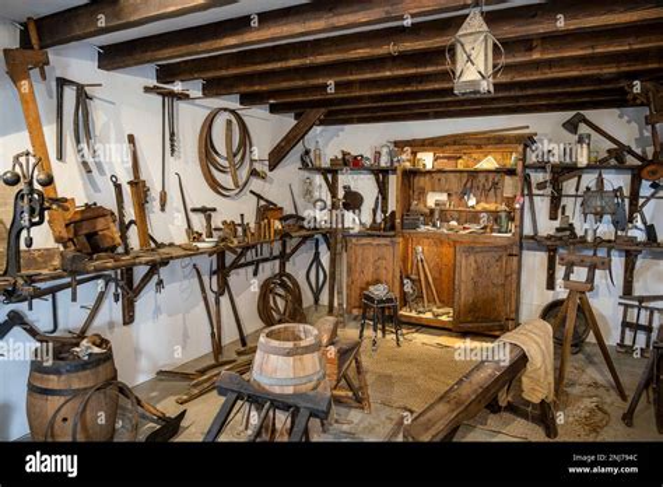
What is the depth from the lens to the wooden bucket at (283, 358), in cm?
198.3
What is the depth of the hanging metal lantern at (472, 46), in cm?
210.9
